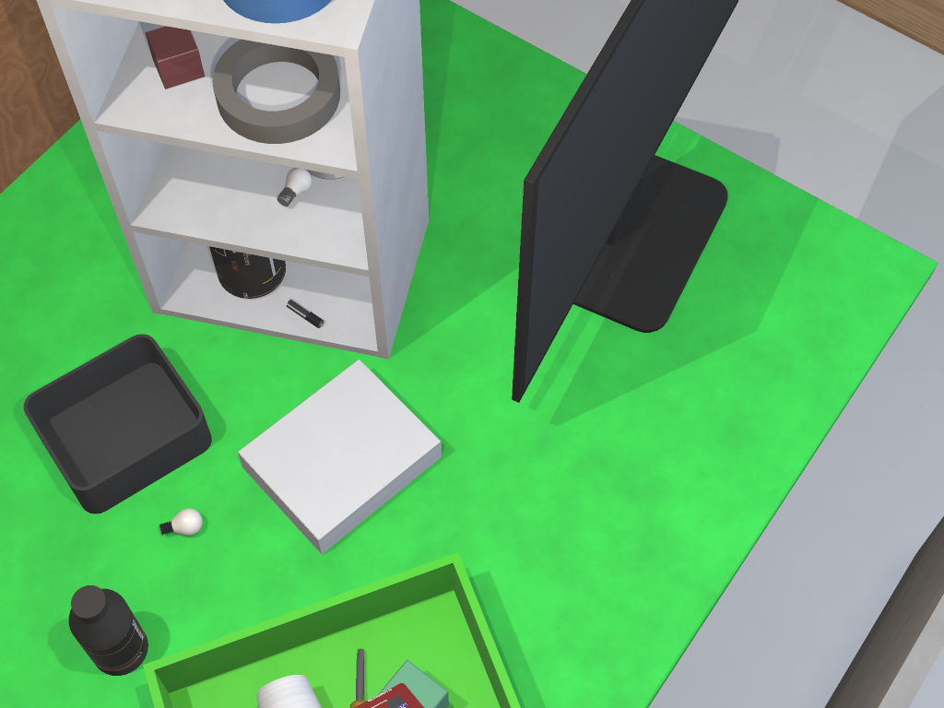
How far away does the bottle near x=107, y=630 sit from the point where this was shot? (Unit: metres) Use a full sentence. The depth at the bottle near x=107, y=630 is 1.27 m.
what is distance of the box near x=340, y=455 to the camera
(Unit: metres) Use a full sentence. The depth at the box near x=340, y=455 is 1.42 m.
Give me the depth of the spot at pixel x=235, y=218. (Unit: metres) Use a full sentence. The spot at pixel x=235, y=218 is at a depth of 1.40 m.
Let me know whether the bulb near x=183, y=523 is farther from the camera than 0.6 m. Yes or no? Yes
